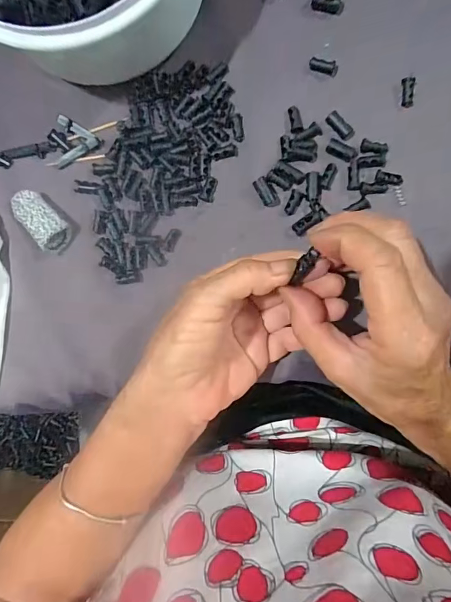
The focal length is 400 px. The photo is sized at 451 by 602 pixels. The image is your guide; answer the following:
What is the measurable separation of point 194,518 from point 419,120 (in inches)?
11.47

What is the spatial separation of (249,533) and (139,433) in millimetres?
92

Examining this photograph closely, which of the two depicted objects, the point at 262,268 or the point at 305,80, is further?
the point at 305,80

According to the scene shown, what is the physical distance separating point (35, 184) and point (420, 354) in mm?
272

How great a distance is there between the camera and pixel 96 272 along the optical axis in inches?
11.12

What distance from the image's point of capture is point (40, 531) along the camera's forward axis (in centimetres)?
25.2

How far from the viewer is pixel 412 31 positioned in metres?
0.260

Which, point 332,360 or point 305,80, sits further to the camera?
point 305,80

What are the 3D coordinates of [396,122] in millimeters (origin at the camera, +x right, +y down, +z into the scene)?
(113, -118, 262)

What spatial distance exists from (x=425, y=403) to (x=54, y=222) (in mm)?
254

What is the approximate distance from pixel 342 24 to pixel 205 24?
9.1cm

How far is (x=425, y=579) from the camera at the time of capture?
20.5cm

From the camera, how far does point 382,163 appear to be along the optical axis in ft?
0.864

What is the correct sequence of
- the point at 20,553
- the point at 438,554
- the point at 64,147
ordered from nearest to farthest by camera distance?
1. the point at 438,554
2. the point at 20,553
3. the point at 64,147

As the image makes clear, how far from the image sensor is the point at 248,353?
0.826 ft

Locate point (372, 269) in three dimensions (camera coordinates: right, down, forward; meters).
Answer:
(0.068, -0.014, 0.183)

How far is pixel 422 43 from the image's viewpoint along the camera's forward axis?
0.260 metres

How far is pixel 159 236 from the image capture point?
28.1 cm

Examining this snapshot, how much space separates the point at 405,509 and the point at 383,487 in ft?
0.063

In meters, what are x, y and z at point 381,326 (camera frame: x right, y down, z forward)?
(0.073, 0.012, 0.185)

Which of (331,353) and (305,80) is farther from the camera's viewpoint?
(305,80)

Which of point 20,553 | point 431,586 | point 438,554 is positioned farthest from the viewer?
point 20,553

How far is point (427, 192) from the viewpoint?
0.263m
